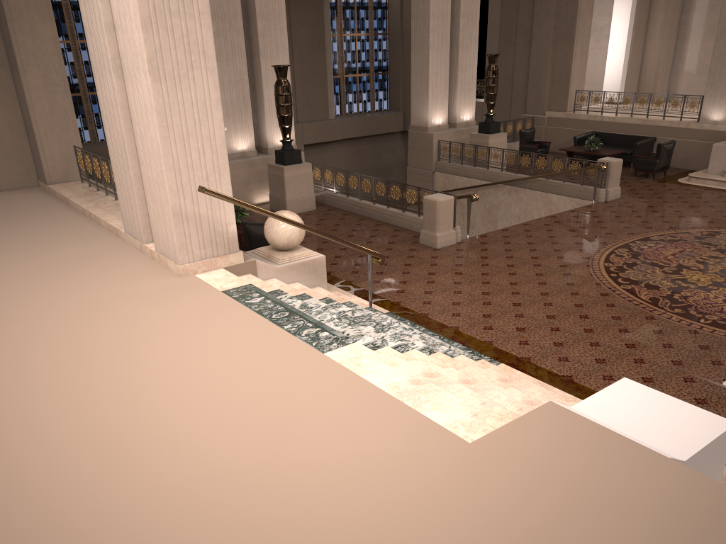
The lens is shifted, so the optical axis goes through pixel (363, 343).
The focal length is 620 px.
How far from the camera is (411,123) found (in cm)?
1677

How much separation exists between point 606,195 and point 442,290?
20.8ft

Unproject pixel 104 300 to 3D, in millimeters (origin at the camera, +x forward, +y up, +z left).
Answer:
(6045, 416, 2501)

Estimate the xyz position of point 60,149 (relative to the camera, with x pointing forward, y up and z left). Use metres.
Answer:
(10.65, 3.31, 5.15)

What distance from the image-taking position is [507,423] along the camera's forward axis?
392cm

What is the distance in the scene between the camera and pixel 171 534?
3117 millimetres

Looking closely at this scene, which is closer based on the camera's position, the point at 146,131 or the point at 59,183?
the point at 146,131

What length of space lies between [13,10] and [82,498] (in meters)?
9.45

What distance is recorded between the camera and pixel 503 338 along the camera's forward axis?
7.24 meters

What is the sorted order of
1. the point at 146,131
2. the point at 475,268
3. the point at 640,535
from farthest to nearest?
the point at 475,268 → the point at 146,131 → the point at 640,535

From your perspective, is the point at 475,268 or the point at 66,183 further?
the point at 66,183

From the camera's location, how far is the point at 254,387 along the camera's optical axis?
174 inches

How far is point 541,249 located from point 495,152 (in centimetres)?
558

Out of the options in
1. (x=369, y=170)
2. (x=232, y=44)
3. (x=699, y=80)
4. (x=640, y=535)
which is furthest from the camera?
(x=369, y=170)

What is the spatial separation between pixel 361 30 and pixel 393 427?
72.0ft

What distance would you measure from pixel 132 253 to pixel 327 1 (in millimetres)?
16868

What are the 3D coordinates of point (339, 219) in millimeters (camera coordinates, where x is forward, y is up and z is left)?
(12350, 2462, 470)

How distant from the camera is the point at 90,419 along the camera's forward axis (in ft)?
13.5

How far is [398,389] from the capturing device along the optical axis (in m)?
4.34

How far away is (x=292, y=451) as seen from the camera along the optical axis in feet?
12.2

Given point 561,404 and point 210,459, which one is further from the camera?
point 561,404

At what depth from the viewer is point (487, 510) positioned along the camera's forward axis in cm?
321

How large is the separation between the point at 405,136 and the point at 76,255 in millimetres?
19458
